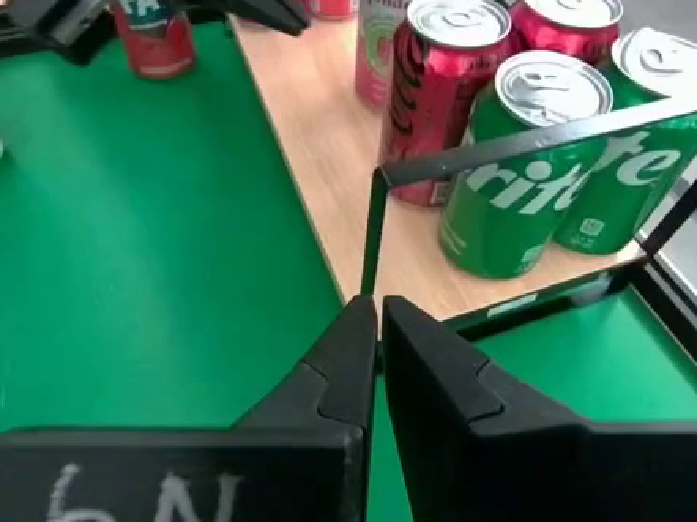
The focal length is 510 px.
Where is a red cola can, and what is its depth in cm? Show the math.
Position in the image: (565, 10)
Edge pixels: (513, 4), (618, 29)
Apparent size = sqrt((618 - 513)^2 + (29 - 4)^2) = 108 px
Actual size: about 5.6 cm
Depth = focal length * actual size / apparent size = 510 * 5.6 / 108 = 26.4 cm
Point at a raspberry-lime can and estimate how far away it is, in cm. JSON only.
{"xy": [382, 8], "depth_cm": 33.5}
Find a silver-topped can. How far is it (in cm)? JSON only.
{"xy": [511, 196], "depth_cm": 24.1}
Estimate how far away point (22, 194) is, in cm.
39.9
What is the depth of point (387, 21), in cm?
33.9
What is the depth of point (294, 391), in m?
0.065
